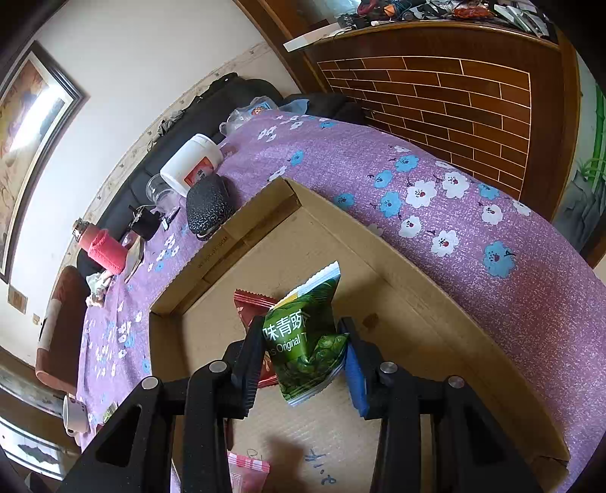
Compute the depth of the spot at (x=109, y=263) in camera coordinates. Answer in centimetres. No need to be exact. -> 45 cm.
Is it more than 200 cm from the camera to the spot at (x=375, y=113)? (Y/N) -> N.
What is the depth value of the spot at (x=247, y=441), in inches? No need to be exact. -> 5 in.
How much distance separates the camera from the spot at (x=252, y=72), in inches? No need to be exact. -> 47 in.
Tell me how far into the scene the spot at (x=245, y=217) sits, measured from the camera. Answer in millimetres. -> 216 mm.
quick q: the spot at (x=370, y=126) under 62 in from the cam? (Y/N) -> Y.
